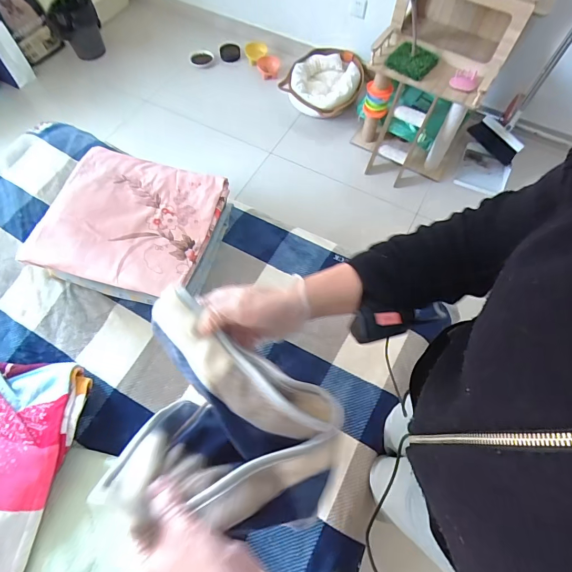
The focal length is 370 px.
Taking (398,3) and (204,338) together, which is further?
(398,3)

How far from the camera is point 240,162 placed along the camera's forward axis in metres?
1.891

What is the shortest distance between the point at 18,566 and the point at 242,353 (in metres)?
0.711

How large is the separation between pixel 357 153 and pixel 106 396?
1.476 metres

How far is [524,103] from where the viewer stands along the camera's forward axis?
1.544 m

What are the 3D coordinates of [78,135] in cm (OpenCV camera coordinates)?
(-67.1, -48.8, 119.7)

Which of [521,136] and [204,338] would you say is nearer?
[204,338]

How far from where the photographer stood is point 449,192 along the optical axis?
175.1 centimetres

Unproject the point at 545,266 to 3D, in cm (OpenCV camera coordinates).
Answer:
(14.2, -1.0, 20.2)

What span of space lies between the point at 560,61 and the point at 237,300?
1736 mm

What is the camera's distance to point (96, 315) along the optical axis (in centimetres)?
95.7

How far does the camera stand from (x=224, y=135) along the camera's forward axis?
5.822 feet

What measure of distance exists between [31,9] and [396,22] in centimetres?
160.3

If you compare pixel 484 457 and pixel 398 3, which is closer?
pixel 484 457

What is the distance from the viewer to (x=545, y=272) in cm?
19.9

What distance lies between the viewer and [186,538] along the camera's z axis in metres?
0.294

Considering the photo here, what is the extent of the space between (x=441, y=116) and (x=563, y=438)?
167.7 centimetres

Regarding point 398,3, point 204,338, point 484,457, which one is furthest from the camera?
point 398,3

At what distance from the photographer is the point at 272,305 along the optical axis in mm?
376

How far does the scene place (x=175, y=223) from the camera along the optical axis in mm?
952

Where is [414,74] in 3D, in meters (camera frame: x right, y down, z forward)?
(0.506, -0.831, 1.457)

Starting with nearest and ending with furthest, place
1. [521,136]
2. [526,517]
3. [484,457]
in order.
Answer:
[526,517] → [484,457] → [521,136]

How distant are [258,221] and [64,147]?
0.677 meters
